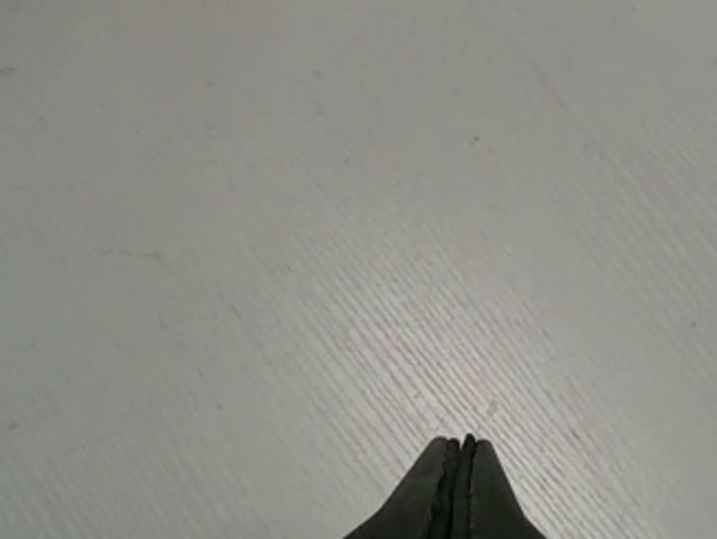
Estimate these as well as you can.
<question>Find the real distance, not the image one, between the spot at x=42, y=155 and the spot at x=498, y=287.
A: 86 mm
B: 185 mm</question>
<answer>B</answer>
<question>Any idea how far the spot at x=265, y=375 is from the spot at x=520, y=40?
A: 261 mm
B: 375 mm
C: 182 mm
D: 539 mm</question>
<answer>C</answer>
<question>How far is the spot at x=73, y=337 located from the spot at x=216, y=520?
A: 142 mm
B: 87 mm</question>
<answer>B</answer>
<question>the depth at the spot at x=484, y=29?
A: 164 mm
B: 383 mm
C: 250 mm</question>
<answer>B</answer>
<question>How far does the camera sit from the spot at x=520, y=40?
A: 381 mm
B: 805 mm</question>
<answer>A</answer>
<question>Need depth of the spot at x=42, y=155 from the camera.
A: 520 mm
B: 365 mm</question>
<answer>B</answer>
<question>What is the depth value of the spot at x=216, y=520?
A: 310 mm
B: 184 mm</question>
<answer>A</answer>
